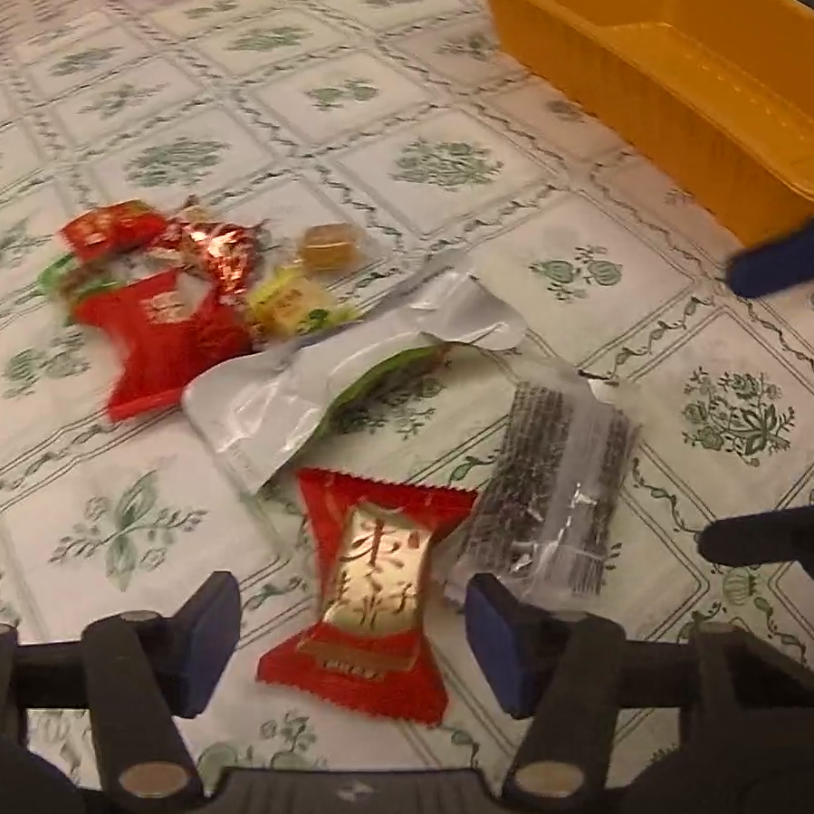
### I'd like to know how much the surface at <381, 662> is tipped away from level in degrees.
51 degrees

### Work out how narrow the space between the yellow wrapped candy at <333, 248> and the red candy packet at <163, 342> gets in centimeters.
4.5 centimetres

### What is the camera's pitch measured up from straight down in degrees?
33 degrees

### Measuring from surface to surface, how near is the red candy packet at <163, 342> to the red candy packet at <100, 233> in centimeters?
3.5 centimetres

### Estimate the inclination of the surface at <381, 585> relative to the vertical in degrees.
81 degrees

